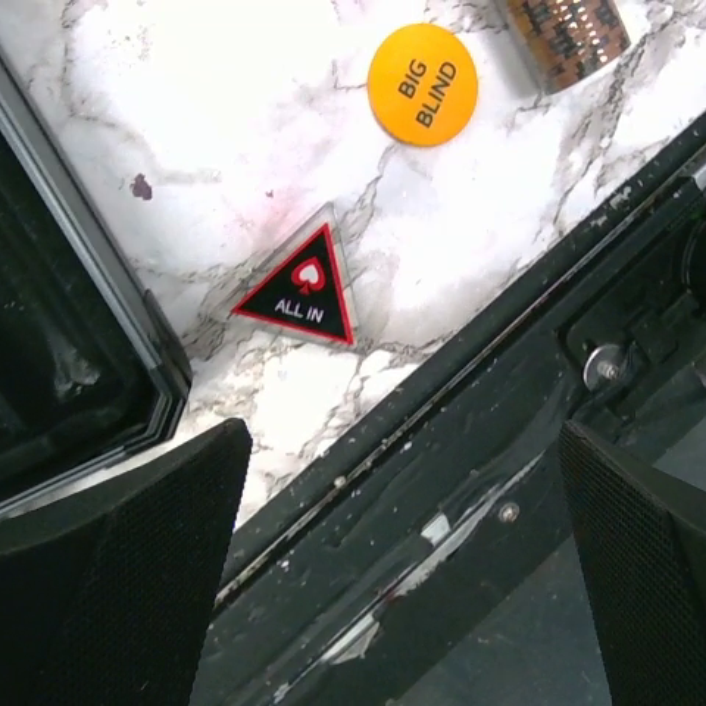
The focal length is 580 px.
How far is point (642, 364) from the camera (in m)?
0.319
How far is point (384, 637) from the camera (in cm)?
32.6
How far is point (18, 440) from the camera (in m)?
0.207
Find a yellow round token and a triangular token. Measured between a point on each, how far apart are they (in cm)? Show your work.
Yellow round token: at (421, 77), depth: about 24.6 cm
Triangular token: at (300, 297), depth: about 25.3 cm
Offset in the image plane: about 10.8 cm
Depth offset = 25.3 - 24.6 = 0.7 cm
Total distance = sqrt(offset in the image plane^2 + depth offset^2) = sqrt(10.8^2 + 0.7^2) = 10.8 cm
